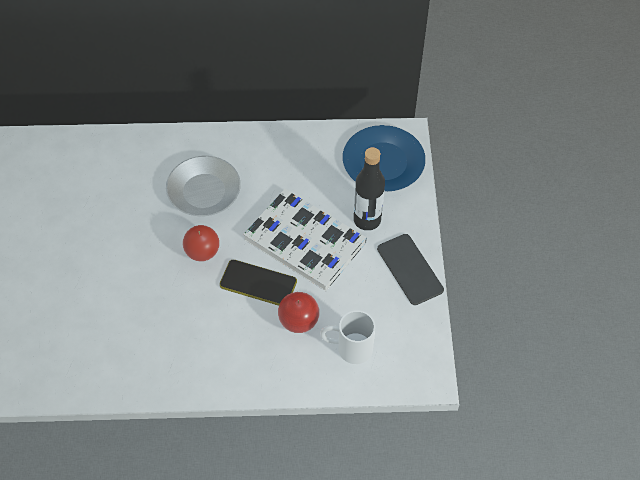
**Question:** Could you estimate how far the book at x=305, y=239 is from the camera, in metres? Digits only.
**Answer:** 2.2

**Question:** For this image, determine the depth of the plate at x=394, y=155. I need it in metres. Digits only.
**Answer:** 2.4

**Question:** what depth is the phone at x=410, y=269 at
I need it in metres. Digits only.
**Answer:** 2.2

